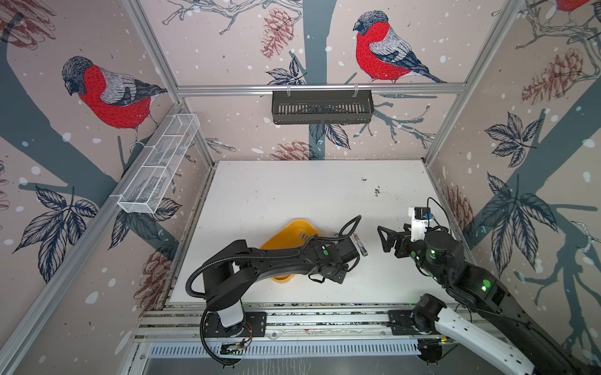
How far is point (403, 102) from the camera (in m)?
1.020
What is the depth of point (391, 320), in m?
0.748
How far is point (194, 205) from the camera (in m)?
1.124
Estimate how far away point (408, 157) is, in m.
1.269
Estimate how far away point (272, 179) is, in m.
1.159
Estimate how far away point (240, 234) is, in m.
0.981
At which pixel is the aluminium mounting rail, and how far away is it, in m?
(160, 323), 0.766 m
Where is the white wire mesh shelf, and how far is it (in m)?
(144, 189), 0.722 m
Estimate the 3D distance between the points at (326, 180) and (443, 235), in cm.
69.8
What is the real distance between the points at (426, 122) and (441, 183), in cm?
32.5
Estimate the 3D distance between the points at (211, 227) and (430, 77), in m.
1.113
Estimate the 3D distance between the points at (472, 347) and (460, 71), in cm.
93.4
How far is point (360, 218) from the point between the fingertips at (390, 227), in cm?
10.0
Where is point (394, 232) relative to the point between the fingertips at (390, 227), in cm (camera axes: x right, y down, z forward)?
-2.5, -0.7, -10.1
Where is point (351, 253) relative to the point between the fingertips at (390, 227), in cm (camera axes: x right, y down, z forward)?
-13.2, 6.3, -6.1
